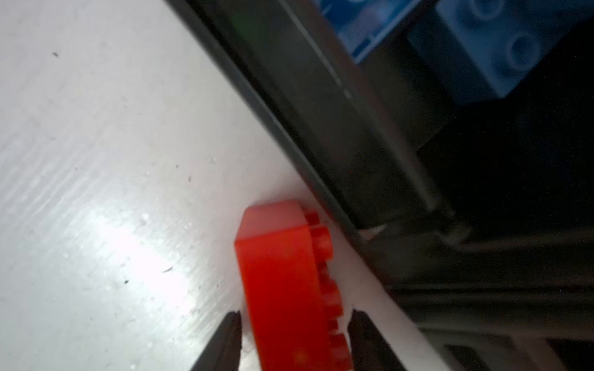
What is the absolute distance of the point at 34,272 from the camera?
97mm

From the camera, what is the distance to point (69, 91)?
9.0 centimetres

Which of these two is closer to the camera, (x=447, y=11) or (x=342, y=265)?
(x=447, y=11)

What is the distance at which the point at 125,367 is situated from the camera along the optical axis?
0.346ft

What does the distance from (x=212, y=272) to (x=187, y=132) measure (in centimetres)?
4.8

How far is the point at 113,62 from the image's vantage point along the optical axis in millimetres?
89

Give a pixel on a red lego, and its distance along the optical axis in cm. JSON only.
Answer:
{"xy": [288, 309], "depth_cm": 7.4}

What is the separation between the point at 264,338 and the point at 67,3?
0.368 ft

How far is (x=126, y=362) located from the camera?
4.14 inches

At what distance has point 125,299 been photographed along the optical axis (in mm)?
102

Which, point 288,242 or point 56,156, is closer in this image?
point 288,242

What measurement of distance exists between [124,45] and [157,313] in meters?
0.087

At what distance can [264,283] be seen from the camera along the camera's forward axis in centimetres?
7.2

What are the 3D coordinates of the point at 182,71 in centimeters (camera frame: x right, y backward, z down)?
(-3.8, -9.2, -3.6)

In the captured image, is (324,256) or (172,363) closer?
(324,256)

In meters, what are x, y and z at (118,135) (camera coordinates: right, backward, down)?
(-0.060, -0.093, -0.016)

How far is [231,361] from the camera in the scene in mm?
79

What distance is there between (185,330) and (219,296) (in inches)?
0.69
